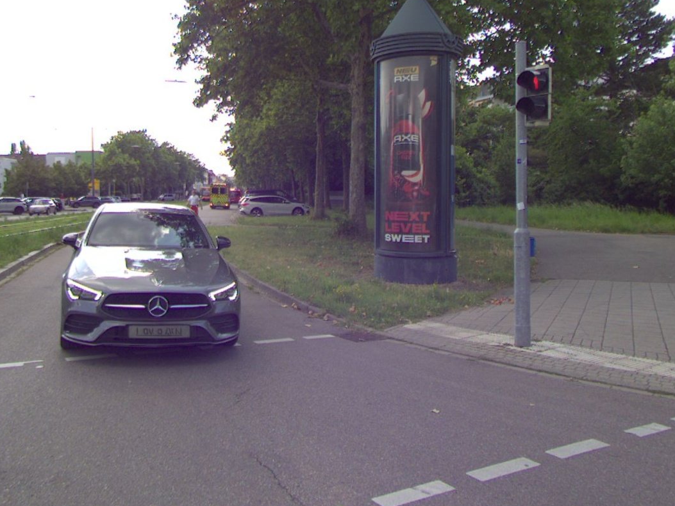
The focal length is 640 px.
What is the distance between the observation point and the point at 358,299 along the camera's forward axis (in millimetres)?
9179

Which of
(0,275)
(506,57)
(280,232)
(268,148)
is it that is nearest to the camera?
(0,275)

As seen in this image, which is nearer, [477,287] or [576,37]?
[477,287]

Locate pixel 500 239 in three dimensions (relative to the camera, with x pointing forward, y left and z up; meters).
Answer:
(20.82, -4.98, 0.44)

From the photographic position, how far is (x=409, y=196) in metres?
11.8

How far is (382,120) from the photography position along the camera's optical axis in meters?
12.0

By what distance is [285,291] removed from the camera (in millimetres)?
10133

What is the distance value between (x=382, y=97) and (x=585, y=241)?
1220 cm

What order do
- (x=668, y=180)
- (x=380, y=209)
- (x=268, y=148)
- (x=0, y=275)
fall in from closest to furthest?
1. (x=0, y=275)
2. (x=380, y=209)
3. (x=668, y=180)
4. (x=268, y=148)

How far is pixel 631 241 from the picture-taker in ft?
70.8

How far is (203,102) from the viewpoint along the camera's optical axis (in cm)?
2564

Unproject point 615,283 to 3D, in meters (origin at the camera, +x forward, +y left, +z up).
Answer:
(12.81, -5.07, -0.51)

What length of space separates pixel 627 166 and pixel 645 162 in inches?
36.0

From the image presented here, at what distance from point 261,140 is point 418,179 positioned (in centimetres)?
2950

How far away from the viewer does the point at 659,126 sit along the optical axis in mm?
32370

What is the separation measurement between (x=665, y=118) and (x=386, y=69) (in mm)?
24888

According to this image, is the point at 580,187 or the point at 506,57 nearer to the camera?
the point at 506,57

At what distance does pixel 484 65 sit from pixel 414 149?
6.85 metres

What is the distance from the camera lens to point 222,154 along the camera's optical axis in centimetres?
6406

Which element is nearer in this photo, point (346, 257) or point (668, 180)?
point (346, 257)

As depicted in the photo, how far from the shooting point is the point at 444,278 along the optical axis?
11899 mm

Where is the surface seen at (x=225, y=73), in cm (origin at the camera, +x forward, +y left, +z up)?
(2244, 405, 626)

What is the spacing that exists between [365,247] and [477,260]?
2.89m
